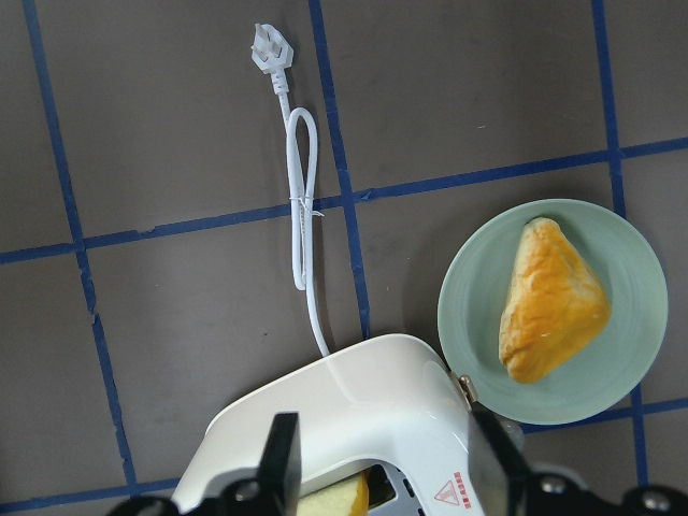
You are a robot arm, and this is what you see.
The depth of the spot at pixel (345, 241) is 44.8 cm.
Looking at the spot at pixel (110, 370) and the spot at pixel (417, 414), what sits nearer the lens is the spot at pixel (417, 414).
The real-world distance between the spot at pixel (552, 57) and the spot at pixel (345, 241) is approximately 23.9 cm.
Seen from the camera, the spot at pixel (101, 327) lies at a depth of 46.1 cm.
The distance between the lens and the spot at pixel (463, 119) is 43.4 cm.
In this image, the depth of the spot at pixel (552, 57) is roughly 42.7 cm.
